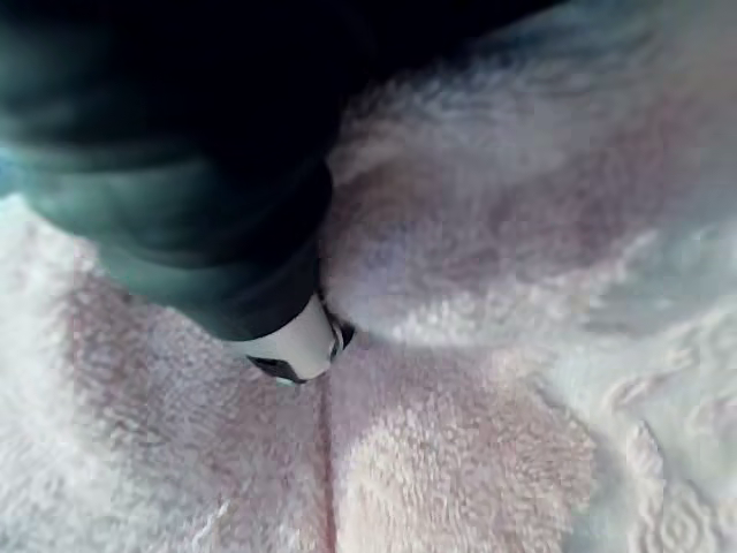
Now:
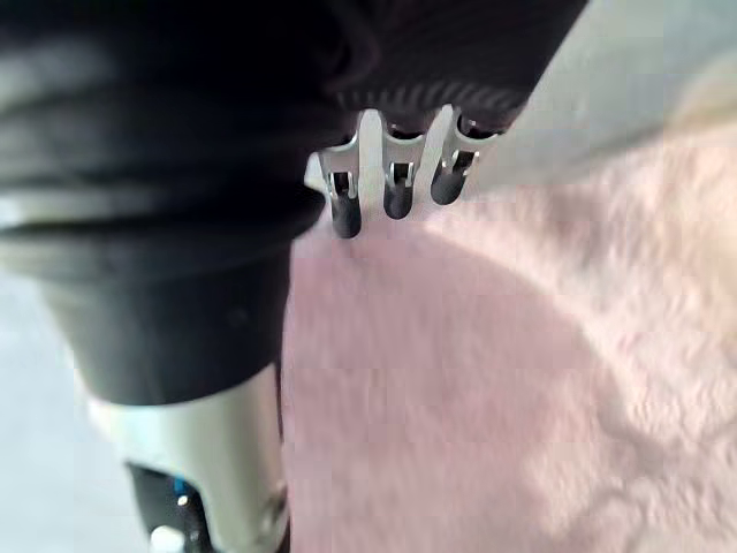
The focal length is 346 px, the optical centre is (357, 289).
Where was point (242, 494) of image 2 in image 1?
moved
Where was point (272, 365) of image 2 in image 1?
on the gripper
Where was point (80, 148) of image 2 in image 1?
moved
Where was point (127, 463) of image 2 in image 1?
on the gripper
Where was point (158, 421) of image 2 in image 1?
moved
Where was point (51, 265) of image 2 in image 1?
moved
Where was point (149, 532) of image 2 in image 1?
on the gripper
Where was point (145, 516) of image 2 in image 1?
on the gripper
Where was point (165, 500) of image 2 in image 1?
on the gripper
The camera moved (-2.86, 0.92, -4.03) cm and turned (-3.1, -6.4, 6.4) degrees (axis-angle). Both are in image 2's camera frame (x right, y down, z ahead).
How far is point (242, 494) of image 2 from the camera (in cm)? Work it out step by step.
Same point in image 1: it moved, so can't triangulate
Depth ≈ 6.6 cm
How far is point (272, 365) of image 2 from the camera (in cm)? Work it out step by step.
Same point in image 1: it moves with the camera, so can't triangulate
Depth ≈ 6.8 cm
